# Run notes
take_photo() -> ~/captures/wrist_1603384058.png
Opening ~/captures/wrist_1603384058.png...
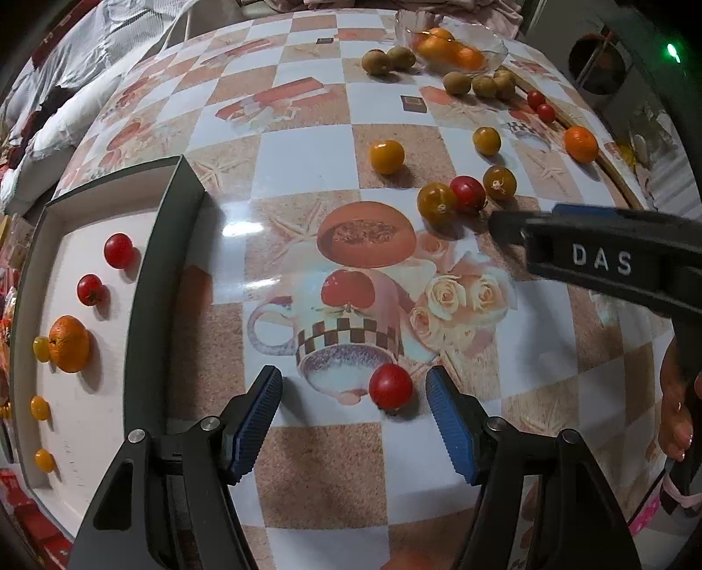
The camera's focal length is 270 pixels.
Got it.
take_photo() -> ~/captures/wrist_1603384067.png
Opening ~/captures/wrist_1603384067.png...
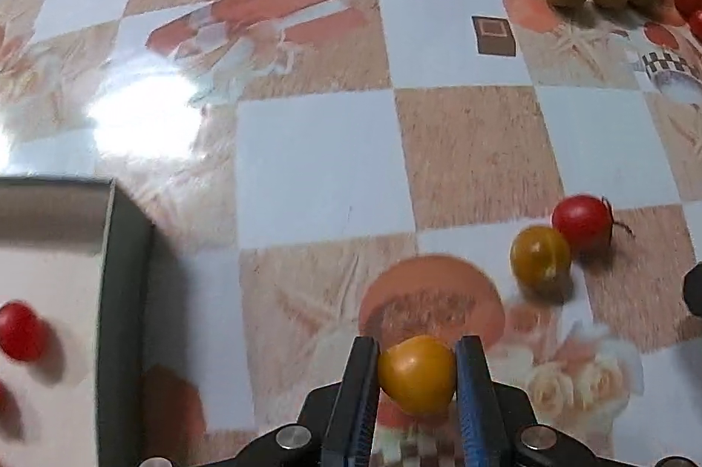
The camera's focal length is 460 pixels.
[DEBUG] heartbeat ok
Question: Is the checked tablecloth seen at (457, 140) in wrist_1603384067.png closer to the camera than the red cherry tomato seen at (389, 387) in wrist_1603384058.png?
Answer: nope

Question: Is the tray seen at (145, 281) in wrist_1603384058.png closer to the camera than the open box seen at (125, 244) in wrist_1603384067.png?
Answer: yep

